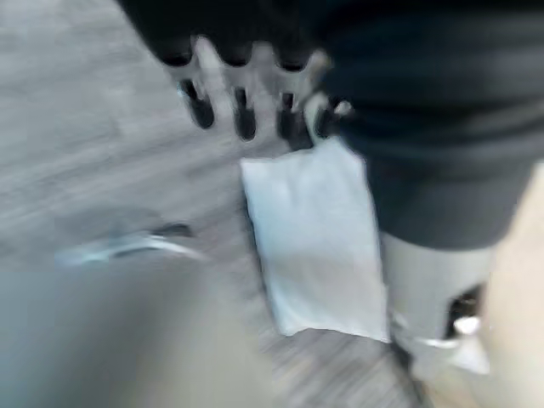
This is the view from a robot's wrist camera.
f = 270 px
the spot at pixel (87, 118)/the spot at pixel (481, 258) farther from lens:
spot at pixel (87, 118)
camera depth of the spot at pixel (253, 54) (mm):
94
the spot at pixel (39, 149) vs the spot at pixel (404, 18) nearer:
spot at pixel (404, 18)
